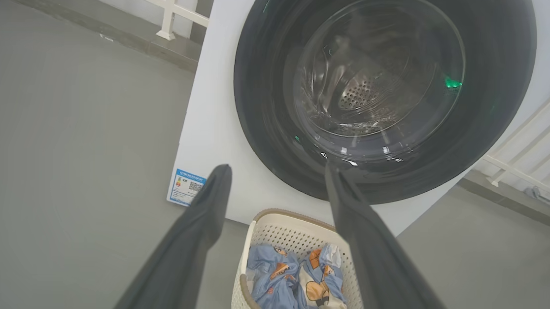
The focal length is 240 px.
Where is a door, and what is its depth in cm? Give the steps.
Pixel: (265, 102)
Edge pixels: (233, 79), (530, 79)
Apparent size = 530 - 233 = 297 px
True size ~ 47.3 cm
Distance = focal length * true size / apparent size = 240 * 47.3 / 297 = 38.2 cm
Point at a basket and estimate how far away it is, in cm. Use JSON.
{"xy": [285, 223], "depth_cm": 57.8}
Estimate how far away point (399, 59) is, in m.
0.435
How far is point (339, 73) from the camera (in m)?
0.454
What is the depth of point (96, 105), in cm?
75.9
